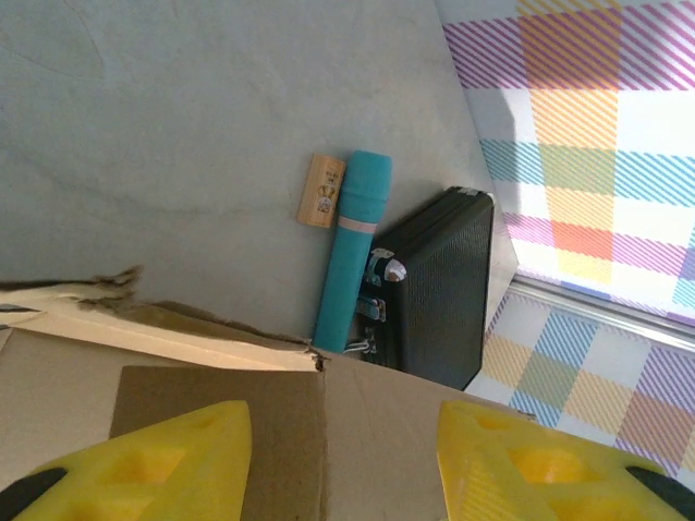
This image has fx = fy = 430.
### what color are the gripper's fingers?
the gripper's fingers are yellow.

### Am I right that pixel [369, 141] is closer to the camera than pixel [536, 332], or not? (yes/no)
Yes

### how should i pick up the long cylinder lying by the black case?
grip it gently across its narrow width near the middle so it doesn't roll or tip out of your grasp.

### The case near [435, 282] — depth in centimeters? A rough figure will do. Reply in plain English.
46 cm from the camera.

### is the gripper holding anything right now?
no, nothing between its fingers

